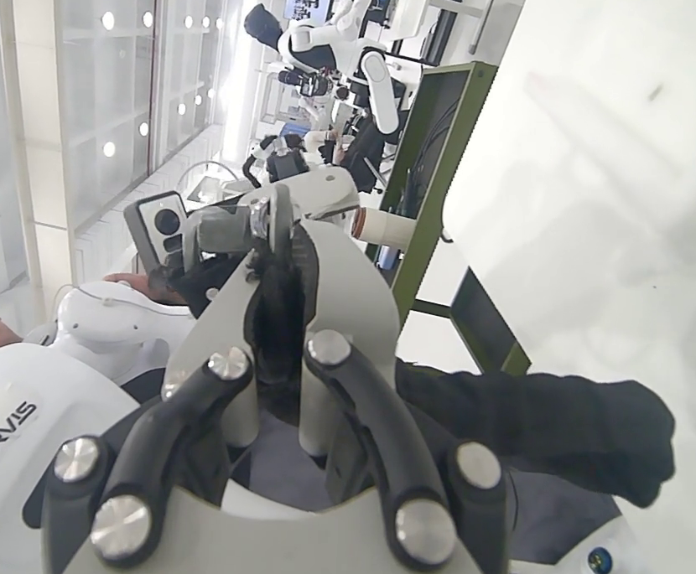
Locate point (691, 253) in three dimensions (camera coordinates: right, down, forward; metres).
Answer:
(0.221, -0.022, 0.286)

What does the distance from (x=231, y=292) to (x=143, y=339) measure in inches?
18.27

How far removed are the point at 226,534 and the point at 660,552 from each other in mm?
320

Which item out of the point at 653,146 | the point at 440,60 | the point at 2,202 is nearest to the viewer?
the point at 653,146

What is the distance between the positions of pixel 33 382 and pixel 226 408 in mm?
348

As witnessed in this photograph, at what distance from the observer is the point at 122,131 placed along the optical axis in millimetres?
4942

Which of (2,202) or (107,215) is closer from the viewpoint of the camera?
(2,202)

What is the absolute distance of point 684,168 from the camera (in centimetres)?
28.3

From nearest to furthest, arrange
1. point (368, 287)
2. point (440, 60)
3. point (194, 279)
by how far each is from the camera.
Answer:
point (368, 287), point (194, 279), point (440, 60)

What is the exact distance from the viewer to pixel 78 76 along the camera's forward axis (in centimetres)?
391.6

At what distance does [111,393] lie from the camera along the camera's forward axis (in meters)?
0.364

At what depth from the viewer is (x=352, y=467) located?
0.272 ft

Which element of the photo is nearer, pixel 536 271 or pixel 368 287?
pixel 368 287

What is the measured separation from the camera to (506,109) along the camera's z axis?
543 mm

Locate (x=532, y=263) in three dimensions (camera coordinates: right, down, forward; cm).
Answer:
(18.9, -2.4, 44.9)

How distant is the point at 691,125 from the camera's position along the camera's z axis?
0.924 ft

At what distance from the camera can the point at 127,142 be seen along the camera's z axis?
5096mm

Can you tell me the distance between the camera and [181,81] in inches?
209.32

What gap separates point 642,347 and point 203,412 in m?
0.331

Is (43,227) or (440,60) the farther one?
(43,227)

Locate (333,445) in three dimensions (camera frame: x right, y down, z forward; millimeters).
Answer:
(-3, 35, 91)

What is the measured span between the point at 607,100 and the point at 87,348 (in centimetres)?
57.7

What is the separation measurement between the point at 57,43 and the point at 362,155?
326.4 cm
